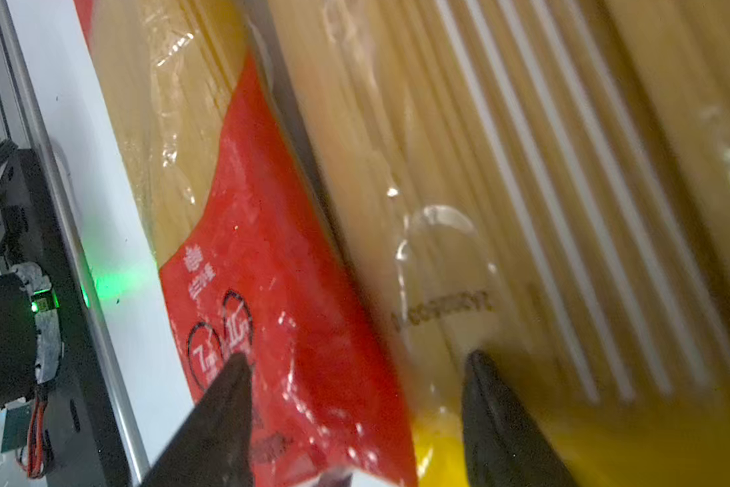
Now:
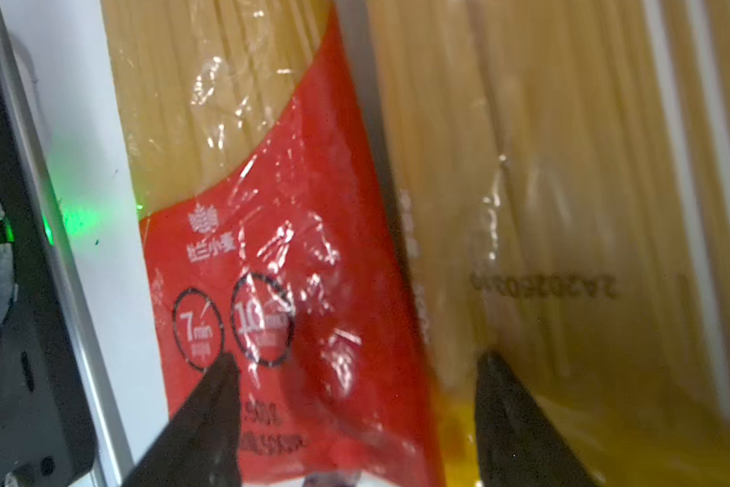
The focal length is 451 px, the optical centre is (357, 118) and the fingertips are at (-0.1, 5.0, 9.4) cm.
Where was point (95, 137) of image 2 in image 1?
[111, 215]
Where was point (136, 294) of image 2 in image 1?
[147, 341]
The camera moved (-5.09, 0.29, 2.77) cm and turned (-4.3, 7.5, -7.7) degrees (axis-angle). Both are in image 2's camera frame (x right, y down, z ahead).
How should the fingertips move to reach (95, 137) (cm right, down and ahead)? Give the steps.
Same point in image 1: (111, 215)
Lens distortion: small
With the camera's turn undone = (111, 215) rotated by (4.3, -7.5, 7.7) degrees = (22, 147)
Parallax in x = 22 − 95 = -73 px
Pixels from centre = 22 − 357 = -335 px
Depth = (focal length × move right − pixels from centre × move ahead) / parallax = (451 × (-5.09) − (-335) × 2.77) / (-73) = (-2295.59 − (-927.95)) / (-73) = -1367.64 / (-73) = 18.7 cm
Right of the camera = (x − centre x) × depth / focal length = (95 − 357) × 18.7 / 451 = -10.9 cm
Down from the camera = (y − centre y) × depth / focal length = (137 − 118) × 18.7 / 451 = 0.8 cm
From the fingertips = (right, down, depth) − fingertips = (-10.9, 0.8, 18.7) − (-0.1, 5.0, 9.4) = (-10.8, -4.2, 9.3) cm
Would the fingertips close on that exact spot? no
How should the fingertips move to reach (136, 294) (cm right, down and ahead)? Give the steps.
Same point in image 1: (147, 341)
Lens distortion: small
With the camera's turn undone = (147, 341) rotated by (4.3, -7.5, 7.7) degrees = (51, 281)
Parallax in x = 51 − 136 = -85 px
Pixels from centre = 51 − 357 = -306 px
Depth = (focal length × move right − pixels from centre × move ahead) / parallax = (451 × (-5.09) − (-306) × 2.77) / (-85) = (-2295.59 − (-847.62)) / (-85) = -1447.97 / (-85) = 17.0 cm
Right of the camera ≈ -8.4 cm
Down from the camera ≈ 6.3 cm
From the fingertips = (right, down, depth) − fingertips = (-8.4, 6.3, 17.0) − (-0.1, 5.0, 9.4) = (-8.3, 1.3, 7.6) cm
Would the fingertips close on that exact spot? no
